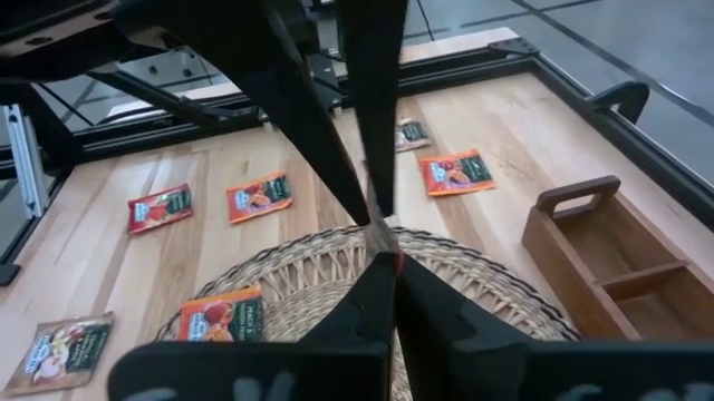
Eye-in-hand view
1. i need the depth for the point at (30, 37)
A rough figure will do.
roughly 10 cm
2. Guess how far the point at (538, 33) is from the lens. A rough figure will do.
roughly 251 cm
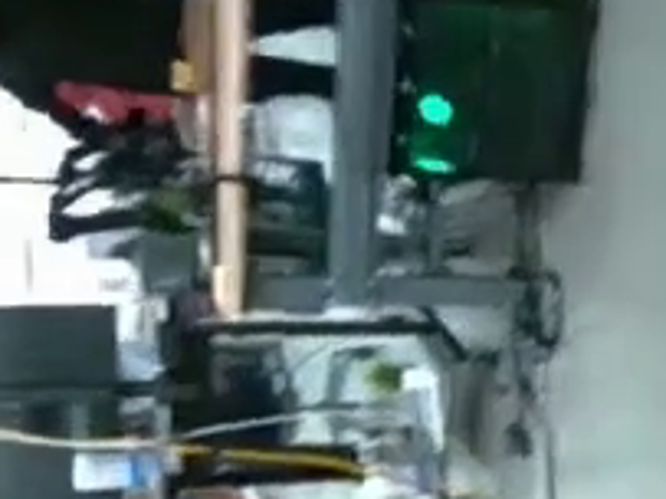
3. i need the depth for the point at (73, 366)
A rough figure will do.
roughly 317 cm
4. Guess how far the point at (201, 86) is from the lens. A rough figure will do.
roughly 280 cm
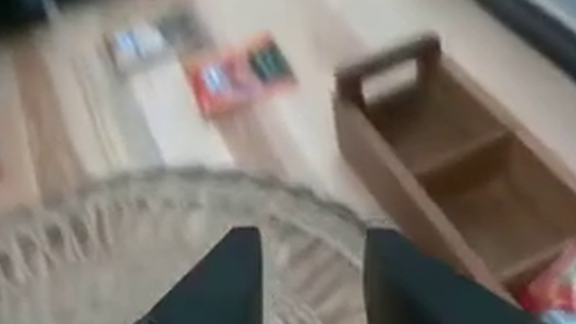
5. i need the depth for the point at (203, 322)
A rough figure will do.
roughly 8 cm
6. Guess how far the point at (550, 109) is from the lens. A rough figure will do.
roughly 48 cm
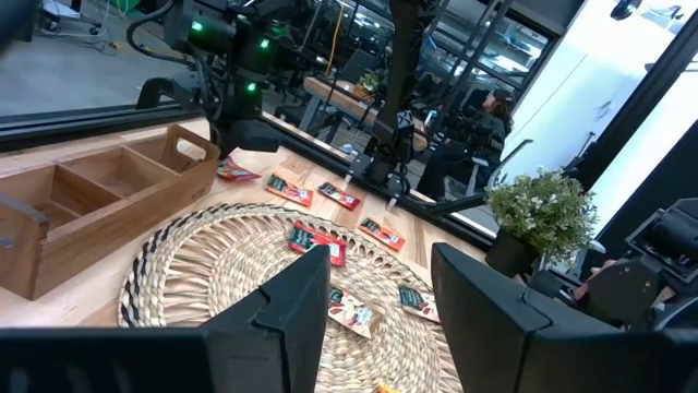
7. i need the depth for the point at (91, 316)
A rough figure will do.
roughly 24 cm
8. Guess how far the point at (586, 15) is from the lens. A rough figure will do.
roughly 341 cm
